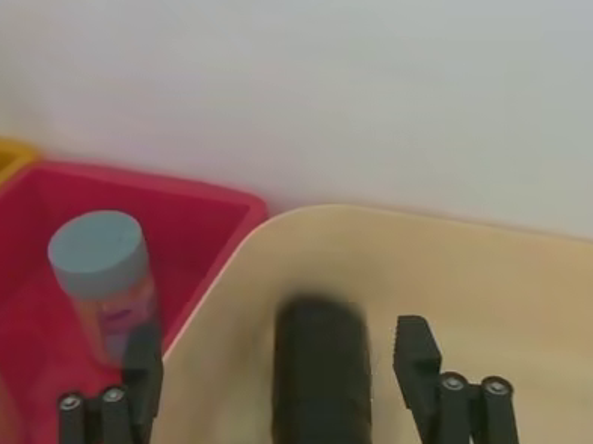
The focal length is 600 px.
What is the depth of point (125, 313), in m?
0.32
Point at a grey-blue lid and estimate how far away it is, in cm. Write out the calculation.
Location: (95, 252)
Edges: (54, 272), (142, 236)
Size in pixels = √((142 − 54)² + (272 − 236)²) = 95 px
Actual size ≈ 4.7 cm
Depth = focal length × actual size / size in pixels = 600 × 4.7 / 95 = 29.7 cm
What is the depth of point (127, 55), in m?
0.35
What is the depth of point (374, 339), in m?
0.35
